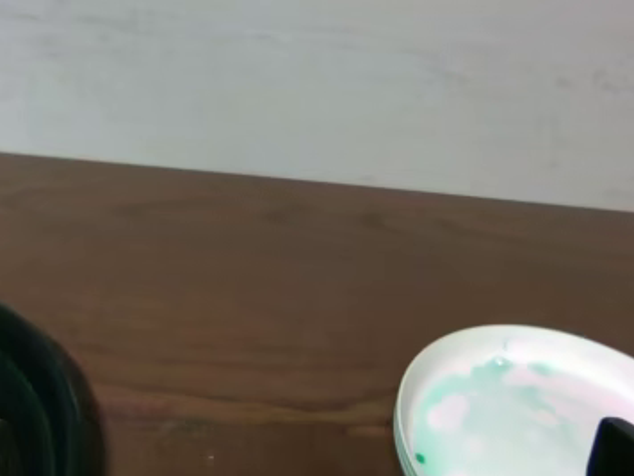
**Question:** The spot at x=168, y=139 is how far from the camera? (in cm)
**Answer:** 59.4 cm

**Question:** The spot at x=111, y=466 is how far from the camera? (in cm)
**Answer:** 27.8 cm

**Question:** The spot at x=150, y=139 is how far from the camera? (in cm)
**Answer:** 59.4 cm

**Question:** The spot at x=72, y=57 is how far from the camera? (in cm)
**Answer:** 55.2 cm

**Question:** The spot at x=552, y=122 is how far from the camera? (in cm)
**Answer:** 61.0 cm

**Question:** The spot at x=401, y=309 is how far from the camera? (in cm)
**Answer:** 43.2 cm

